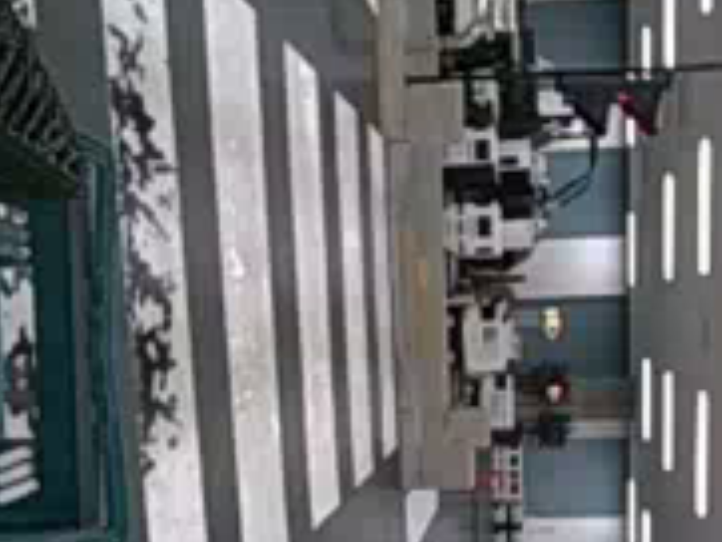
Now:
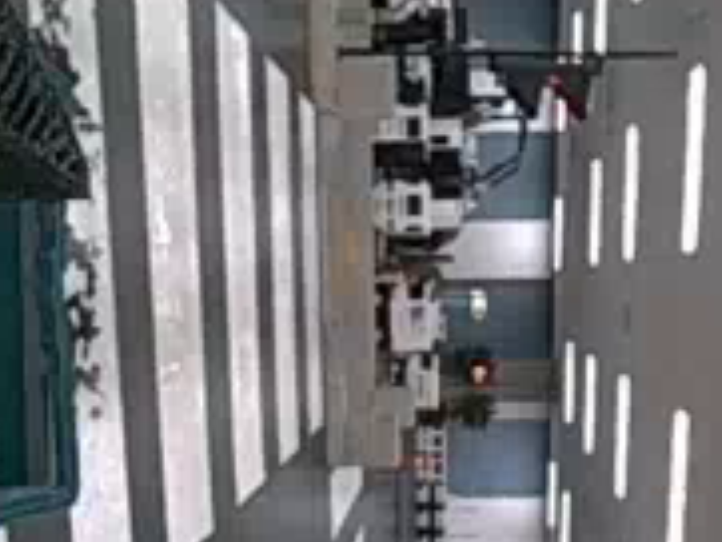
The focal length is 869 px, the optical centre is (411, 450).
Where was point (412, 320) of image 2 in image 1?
[485, 341]
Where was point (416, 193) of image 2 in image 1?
[487, 214]
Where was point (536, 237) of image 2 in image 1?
[610, 253]
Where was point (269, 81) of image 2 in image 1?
[338, 115]
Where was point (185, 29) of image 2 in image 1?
[254, 71]
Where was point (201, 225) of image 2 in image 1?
[273, 257]
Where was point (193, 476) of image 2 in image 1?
[268, 501]
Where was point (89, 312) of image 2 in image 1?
[165, 345]
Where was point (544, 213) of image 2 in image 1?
[617, 229]
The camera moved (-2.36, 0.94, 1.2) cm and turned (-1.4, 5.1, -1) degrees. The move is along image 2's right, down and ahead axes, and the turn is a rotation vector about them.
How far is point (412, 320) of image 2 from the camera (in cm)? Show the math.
In image 1: (485, 341)
Lens distortion: small
Without the rotation = (485, 341) rotated by (1.4, -5.1, 1) degrees = (410, 320)
Parallax in x = 410 − 412 = -2 px, too small to triangulate
Depth ≈ 917.3 cm
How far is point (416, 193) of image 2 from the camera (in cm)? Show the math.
In image 1: (487, 214)
Lens distortion: small
Without the rotation = (487, 214) rotated by (1.4, -5.1, 1) degrees = (414, 193)
Parallax in x = 414 − 416 = -2 px, too small to triangulate
Depth ≈ 883.4 cm
